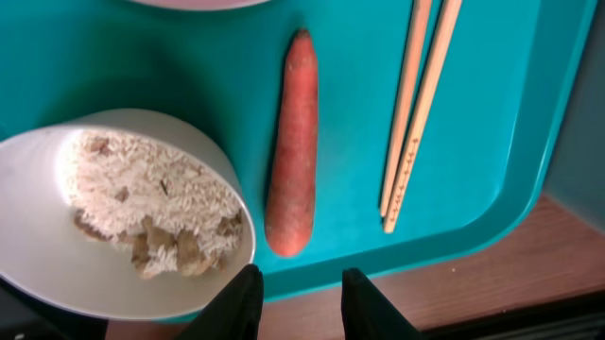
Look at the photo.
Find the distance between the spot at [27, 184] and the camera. 14.5 cm.
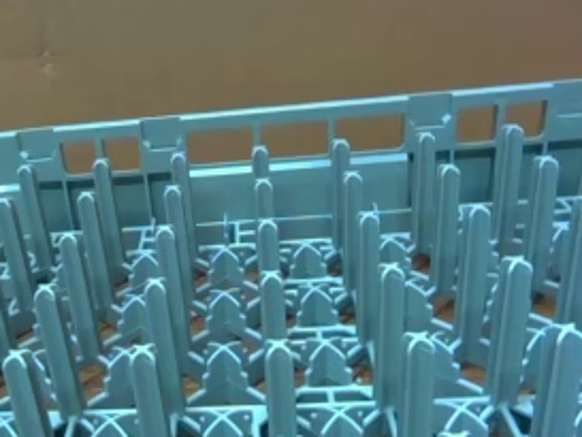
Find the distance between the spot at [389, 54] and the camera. 58.9 cm.
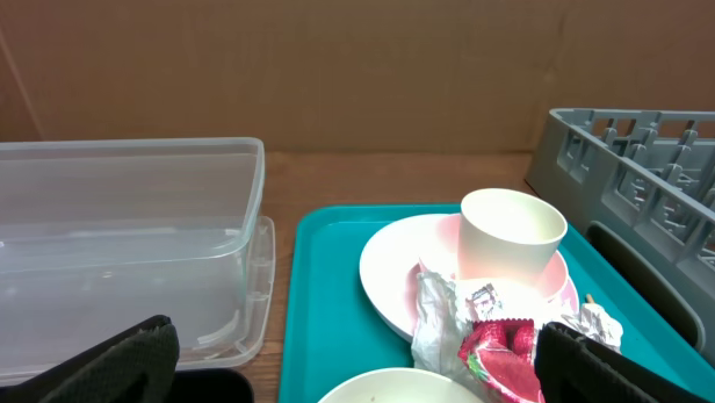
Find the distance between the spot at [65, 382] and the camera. 6.1 cm.
